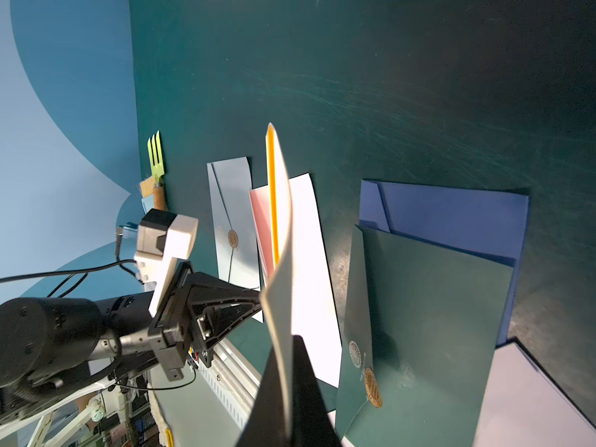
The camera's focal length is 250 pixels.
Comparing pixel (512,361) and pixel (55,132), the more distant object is pixel (55,132).
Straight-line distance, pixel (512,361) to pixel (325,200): 0.172 metres.
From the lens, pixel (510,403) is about 0.186 metres away.
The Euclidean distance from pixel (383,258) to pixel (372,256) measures 0.010 metres.
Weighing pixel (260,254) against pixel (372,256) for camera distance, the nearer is pixel (372,256).
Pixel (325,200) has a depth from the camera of 0.256 metres.
